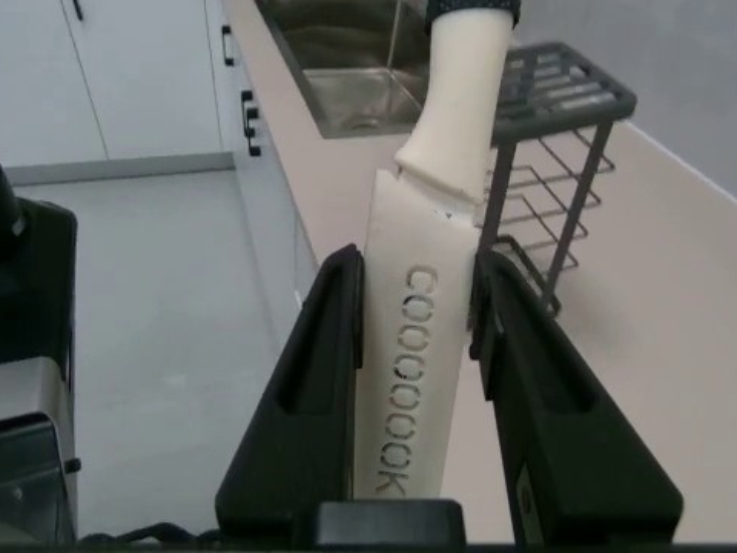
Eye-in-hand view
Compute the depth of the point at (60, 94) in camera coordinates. Approximately 152.6cm
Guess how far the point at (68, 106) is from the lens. Approximately 155.6cm
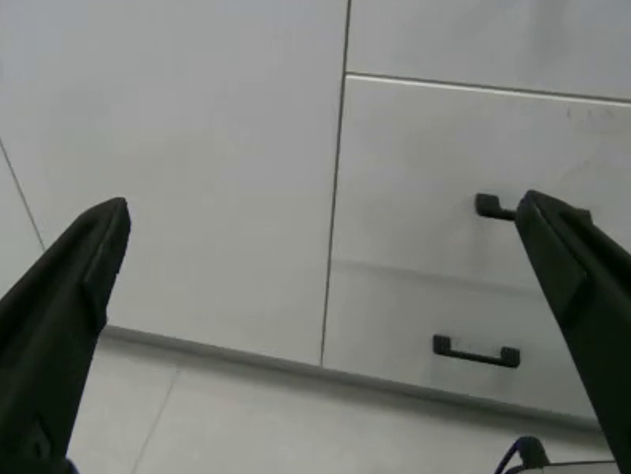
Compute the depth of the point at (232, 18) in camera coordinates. Approximately 43.6cm
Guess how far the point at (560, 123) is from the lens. Approximately 44.7cm
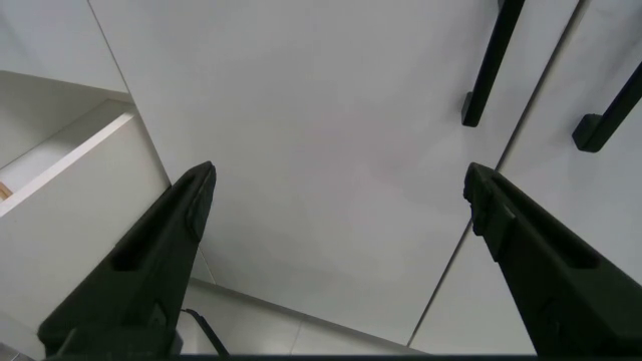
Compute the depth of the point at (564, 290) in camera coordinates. Approximately 7.4cm
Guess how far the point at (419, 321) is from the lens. Approximately 49.5cm
